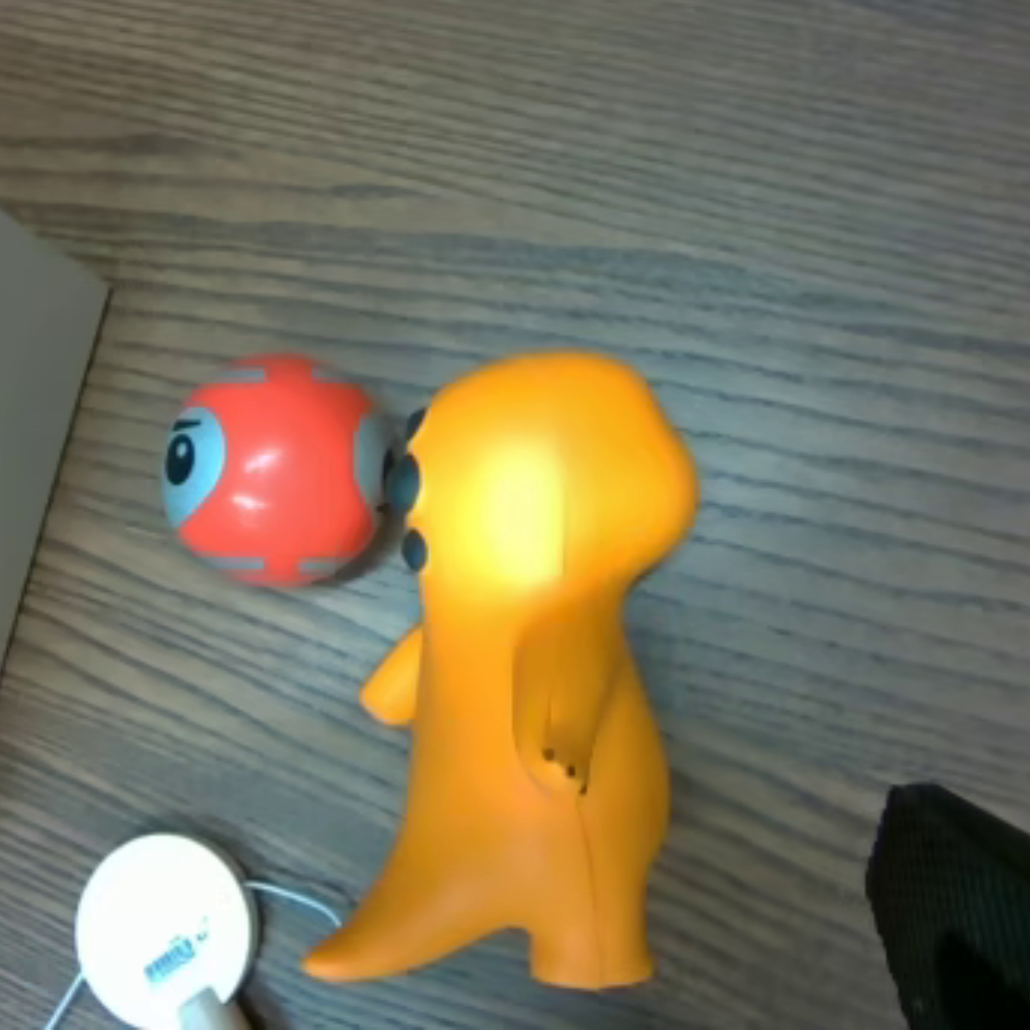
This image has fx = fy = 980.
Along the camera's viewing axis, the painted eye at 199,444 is 0.228 metres out.
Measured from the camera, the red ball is 0.226 metres away.
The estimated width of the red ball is 0.053 metres.
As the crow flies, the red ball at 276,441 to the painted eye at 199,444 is 0.019 metres.
